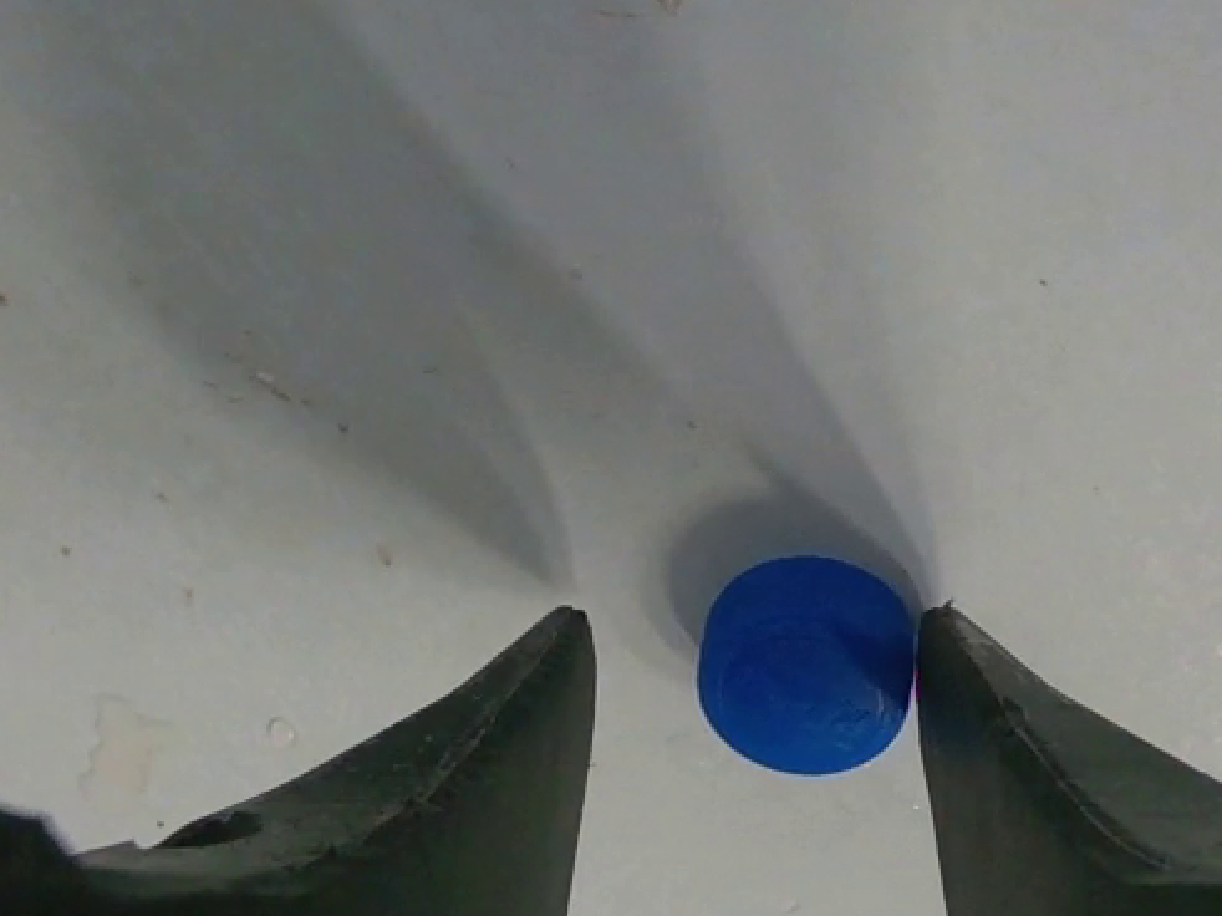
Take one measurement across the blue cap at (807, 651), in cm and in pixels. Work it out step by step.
True size ≈ 3.1 cm
Endpoints: (794, 773), (818, 558)
Size in the image = √((818 − 794)² + (773 − 558)²) = 216 px
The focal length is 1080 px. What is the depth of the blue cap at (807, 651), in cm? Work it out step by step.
Distance = focal length × true size ÷ size in the image = 1080 × 3.1 ÷ 216 = 15.5 cm
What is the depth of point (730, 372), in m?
0.14
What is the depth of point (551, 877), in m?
0.12
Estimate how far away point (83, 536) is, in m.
0.16
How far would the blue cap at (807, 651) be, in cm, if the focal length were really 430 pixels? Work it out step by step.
Distance = focal length × true size ÷ size in the image = 430 × 3.1 ÷ 216 = 6.2 cm
